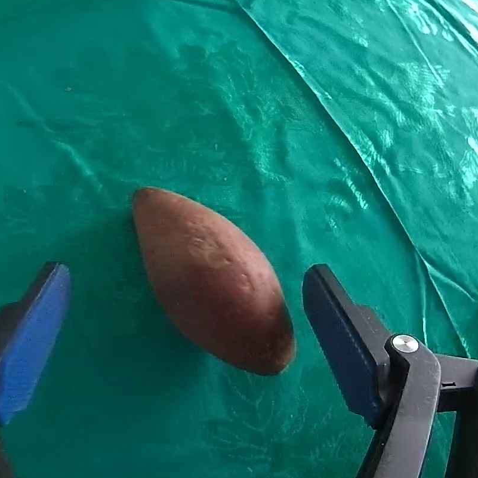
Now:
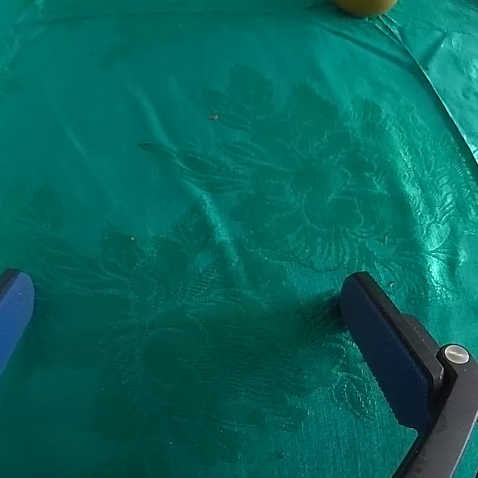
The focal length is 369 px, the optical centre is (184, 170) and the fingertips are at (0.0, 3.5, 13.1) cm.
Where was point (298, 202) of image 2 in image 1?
[140, 135]
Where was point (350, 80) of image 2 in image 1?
[177, 32]
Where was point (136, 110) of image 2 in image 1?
[9, 99]
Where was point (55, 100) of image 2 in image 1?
out of view
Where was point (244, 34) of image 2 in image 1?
[87, 16]
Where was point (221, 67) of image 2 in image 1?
[70, 48]
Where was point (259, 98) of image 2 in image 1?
[101, 64]
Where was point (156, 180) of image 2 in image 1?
[33, 145]
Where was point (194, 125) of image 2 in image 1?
[53, 98]
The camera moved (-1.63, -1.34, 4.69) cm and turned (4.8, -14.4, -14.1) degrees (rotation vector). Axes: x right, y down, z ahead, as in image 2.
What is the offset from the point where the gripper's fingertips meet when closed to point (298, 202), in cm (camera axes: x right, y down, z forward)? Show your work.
In image 1: (140, 135)
Lens distortion: too large to triangulate
Estimated depth ≈ 13.1 cm
Right of the camera ≈ 4.2 cm
Down from the camera ≈ 1.2 cm
Offset = (right, down, depth) - fingertips = (4.2, 1.2, 13.1) - (0.0, 3.5, 13.1) = (4.2, -2.3, 0.0) cm
Between the fingers? no
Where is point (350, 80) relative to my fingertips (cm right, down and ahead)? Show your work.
In image 1: (177, 32)
Lens distortion: too large to triangulate
Estimated depth ≈ 17.4 cm
Right of the camera ≈ 8.6 cm
Down from the camera ≈ -4.7 cm
Offset = (right, down, depth) - fingertips = (8.6, -4.7, 17.4) - (0.0, 3.5, 13.1) = (8.6, -8.2, 4.3) cm
Between the fingers? no
